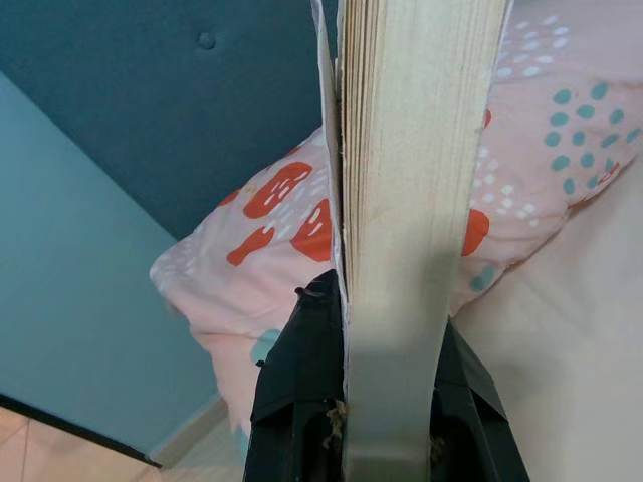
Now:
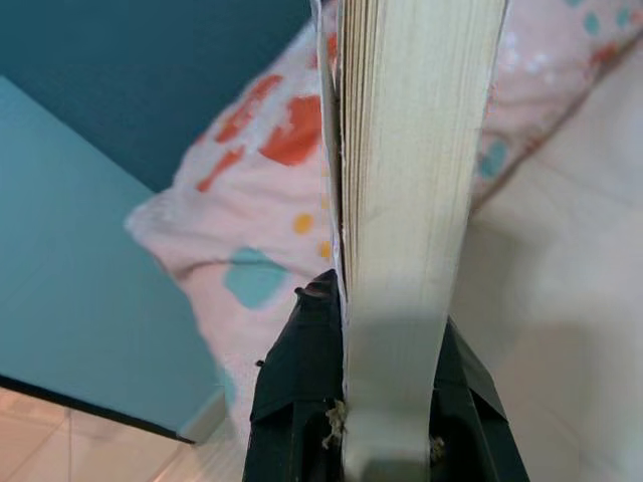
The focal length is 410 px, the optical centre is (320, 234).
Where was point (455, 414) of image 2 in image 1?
on the gripper
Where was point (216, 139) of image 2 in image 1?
[244, 210]
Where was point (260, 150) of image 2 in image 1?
[290, 240]
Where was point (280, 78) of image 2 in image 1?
[308, 169]
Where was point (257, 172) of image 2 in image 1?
[287, 260]
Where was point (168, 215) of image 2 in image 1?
[191, 268]
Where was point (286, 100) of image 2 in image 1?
[315, 198]
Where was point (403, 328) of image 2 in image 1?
moved
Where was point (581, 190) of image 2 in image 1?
[549, 315]
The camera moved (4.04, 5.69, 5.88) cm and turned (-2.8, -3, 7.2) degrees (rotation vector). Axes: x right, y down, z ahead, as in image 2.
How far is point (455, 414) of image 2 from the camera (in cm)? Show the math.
Match in image 1: it moves with the camera, so can't triangulate
Estimated depth ≈ 6.4 cm
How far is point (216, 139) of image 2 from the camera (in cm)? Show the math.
Match in image 1: (244, 210)
Lens distortion: small
Corrected for the turn = (244, 210) rotated by (2.8, 3, -7.2) degrees = (262, 199)
Disparity in y = 199 - 139 = 60 px
Pixels from centre = 199 - 234 = -35 px
Depth = (focal length × move down - pixels from centre × move ahead) / disparity = (410 × 5.69 - (-35) × 5.88) / 60 = (2332.9 - (-205.8)) / 60 = 2538.7 / 60 = 42.3 cm
